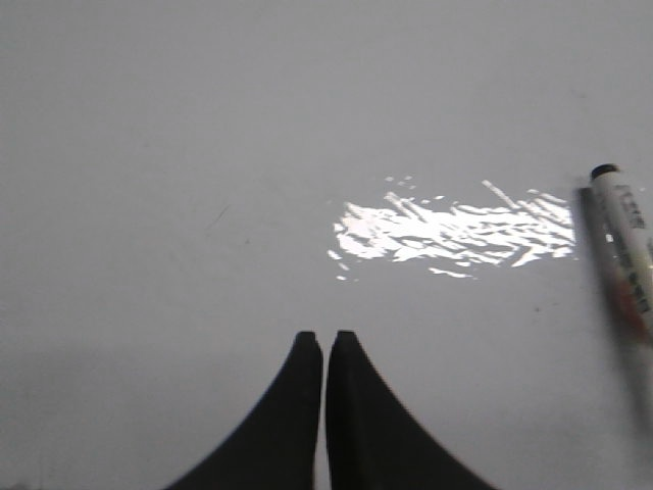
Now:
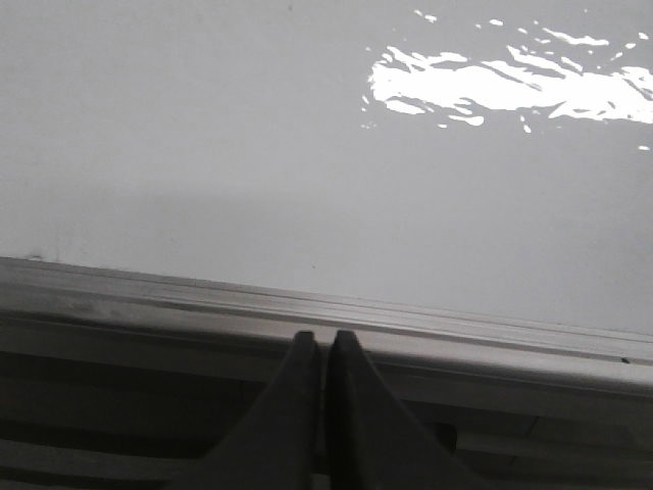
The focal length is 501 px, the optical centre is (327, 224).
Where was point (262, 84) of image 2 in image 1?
[222, 313]
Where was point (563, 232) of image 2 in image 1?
[497, 427]
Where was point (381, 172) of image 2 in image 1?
hidden
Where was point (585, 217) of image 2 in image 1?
[513, 411]
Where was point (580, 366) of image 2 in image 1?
out of view
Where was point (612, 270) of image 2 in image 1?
[546, 460]
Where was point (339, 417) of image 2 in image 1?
on the gripper
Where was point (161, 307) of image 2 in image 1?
out of view
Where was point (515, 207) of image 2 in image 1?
[452, 407]
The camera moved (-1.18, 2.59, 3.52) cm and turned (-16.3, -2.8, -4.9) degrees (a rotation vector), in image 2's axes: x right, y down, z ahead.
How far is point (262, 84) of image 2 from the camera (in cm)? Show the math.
In image 1: (222, 313)
Lens distortion: small
With the camera's turn undone = (222, 313) rotated by (16.3, 2.8, 4.9) degrees = (247, 161)
Disparity in y = 161 - 84 = 77 px
Pixels from centre = 161 - 224 = -63 px
Depth = (focal length × move down - pixels from centre × move ahead) / disparity = (501 × 2.59 - (-63) × 3.52) / 77 = (1297.59 - (-221.76)) / 77 = 1519.35 / 77 = 19.7 cm
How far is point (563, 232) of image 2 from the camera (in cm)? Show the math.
In image 1: (497, 427)
Lens distortion: small
With the camera's turn undone = (497, 427) rotated by (16.3, 2.8, 4.9) degrees = (500, 290)
Disparity in x = 500 - 563 = -63 px
Pixels from centre = 500 - 327 = 173 px
Depth = (focal length × move right - pixels from centre × move ahead) / disparity = (501 × (-1.18) - 173 × 3.52) / (-63) = (-591.18 - 608.96) / (-63) = -1200.14 / (-63) = 19.0 cm
